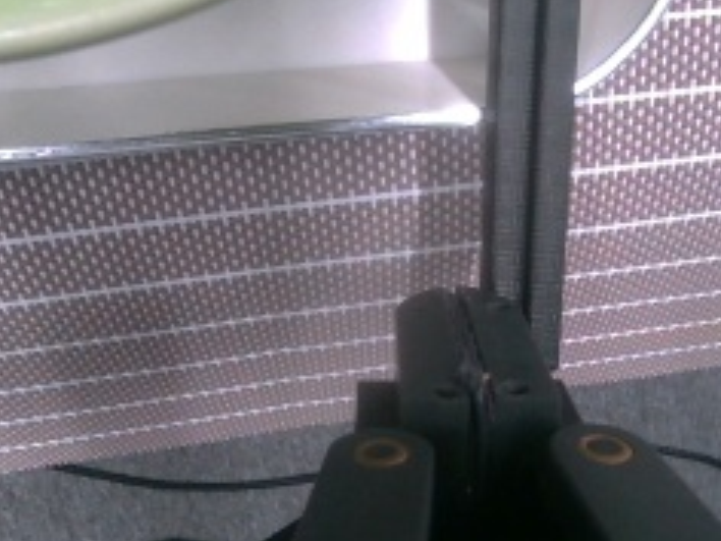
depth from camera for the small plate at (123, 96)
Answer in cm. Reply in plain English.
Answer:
The distance between the lens and the small plate at (123, 96) is 10.3 cm.
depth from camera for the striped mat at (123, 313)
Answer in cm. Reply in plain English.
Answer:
The distance between the lens and the striped mat at (123, 313) is 13.1 cm.
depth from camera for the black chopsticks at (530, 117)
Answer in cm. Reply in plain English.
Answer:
The distance between the lens and the black chopsticks at (530, 117) is 8.7 cm.
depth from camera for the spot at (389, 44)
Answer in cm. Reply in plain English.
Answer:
The distance between the lens and the spot at (389, 44) is 10.8 cm.
